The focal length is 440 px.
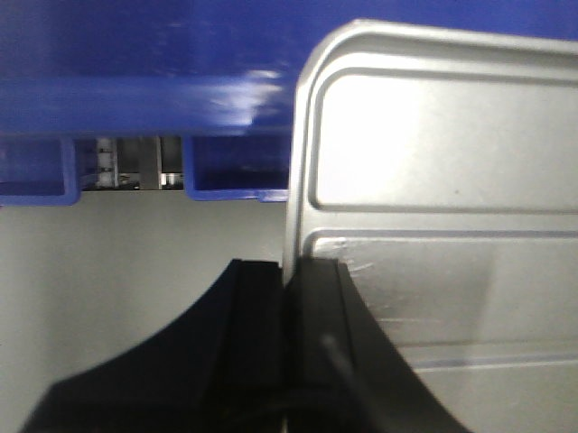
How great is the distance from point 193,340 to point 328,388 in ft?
0.076

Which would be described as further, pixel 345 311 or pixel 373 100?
pixel 373 100

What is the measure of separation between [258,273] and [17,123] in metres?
0.084

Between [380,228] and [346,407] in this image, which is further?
[380,228]

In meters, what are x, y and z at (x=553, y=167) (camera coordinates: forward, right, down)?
(0.131, 0.080, -0.009)

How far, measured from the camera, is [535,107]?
12.6 centimetres

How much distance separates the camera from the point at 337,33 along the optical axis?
0.357 feet

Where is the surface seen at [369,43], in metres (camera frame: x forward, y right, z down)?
(0.111, 0.023, -0.038)

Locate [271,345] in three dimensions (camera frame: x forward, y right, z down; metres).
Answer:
(0.079, -0.001, 0.026)

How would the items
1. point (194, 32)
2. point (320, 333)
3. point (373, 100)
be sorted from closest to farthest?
point (320, 333)
point (373, 100)
point (194, 32)

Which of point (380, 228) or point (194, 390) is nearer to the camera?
point (194, 390)

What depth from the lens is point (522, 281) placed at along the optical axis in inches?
5.48

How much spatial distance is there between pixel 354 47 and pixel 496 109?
0.045 meters

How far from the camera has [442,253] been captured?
13.1 centimetres

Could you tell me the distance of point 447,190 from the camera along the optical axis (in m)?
0.126

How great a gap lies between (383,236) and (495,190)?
35 millimetres

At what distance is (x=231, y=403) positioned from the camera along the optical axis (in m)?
0.068

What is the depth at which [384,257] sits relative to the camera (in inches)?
5.03

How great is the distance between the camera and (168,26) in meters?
0.254

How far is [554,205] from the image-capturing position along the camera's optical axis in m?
0.135

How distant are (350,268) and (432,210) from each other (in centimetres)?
2.8

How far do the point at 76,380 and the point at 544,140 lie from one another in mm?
130

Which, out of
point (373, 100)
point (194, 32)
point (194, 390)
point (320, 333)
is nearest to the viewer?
point (194, 390)
